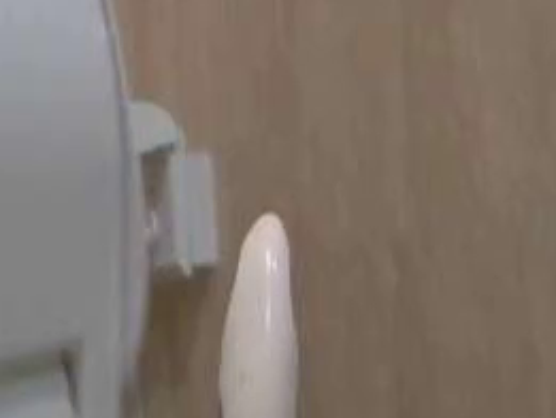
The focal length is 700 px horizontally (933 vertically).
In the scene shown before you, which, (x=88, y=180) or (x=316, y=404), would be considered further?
(x=316, y=404)

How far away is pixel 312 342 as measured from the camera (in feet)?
2.107

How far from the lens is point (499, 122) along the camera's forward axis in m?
0.535

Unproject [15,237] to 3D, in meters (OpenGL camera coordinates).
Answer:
(-0.108, -0.009, -0.280)

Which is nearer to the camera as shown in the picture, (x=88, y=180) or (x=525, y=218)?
(x=88, y=180)

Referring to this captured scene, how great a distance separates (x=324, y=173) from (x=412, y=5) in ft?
0.429

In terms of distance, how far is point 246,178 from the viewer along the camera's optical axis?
2.265 ft

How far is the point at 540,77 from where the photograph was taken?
0.518m

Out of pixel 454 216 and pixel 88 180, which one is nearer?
pixel 88 180

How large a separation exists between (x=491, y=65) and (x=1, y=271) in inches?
15.49

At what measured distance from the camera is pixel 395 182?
58.9 cm

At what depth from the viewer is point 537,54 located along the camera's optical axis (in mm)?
518

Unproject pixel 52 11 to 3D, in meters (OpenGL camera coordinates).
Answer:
(-0.102, 0.066, -0.309)

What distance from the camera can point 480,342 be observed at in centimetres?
54.0

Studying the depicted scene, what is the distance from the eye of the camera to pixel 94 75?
12.47 inches

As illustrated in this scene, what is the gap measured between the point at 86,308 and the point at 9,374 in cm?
3.9

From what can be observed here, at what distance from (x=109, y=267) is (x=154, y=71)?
491mm

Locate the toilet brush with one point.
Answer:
(258, 370)
